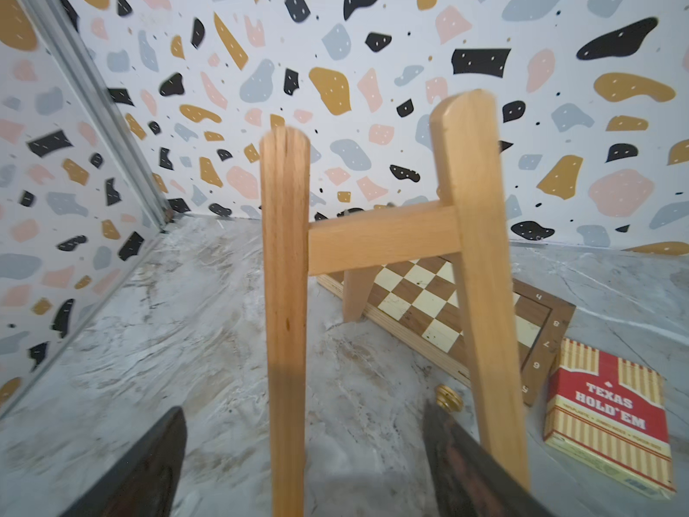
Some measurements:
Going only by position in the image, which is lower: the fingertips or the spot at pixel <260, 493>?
The spot at pixel <260, 493> is lower in the image.
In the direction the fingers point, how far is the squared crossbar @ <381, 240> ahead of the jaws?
Moving straight along its axis, the tool tip reaches the level of the squared crossbar @ <381, 240> after 1.7 inches.
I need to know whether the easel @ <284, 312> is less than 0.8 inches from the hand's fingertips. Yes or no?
no
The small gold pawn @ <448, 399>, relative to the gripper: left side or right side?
The small gold pawn @ <448, 399> lies to the gripper's right.
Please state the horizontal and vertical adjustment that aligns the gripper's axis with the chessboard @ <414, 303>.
The in-plane displacement from the gripper axis to the chessboard @ <414, 303> amounts to 4.4 inches right and 3.6 inches down.
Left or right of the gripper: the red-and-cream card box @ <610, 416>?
To center on the red-and-cream card box @ <610, 416>, the arm must translate right.
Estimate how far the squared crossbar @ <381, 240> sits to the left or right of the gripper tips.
The side offset from the fingertips to the squared crossbar @ <381, 240> works out to 1.2 inches right.
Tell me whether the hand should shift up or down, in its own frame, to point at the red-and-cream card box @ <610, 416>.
In the gripper's frame, pointing straight at the red-and-cream card box @ <610, 416> requires the gripper to move down.
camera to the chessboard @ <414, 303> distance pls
The estimated depth of the chessboard @ <414, 303> from the camera is 12.0 inches.
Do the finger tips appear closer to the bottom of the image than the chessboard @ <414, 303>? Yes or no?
Yes.
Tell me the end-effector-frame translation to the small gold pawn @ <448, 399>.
In the gripper's frame, the offset from the fingertips to the small gold pawn @ <448, 399> is 4.8 inches right, 5.0 inches down and 4.4 inches forward.
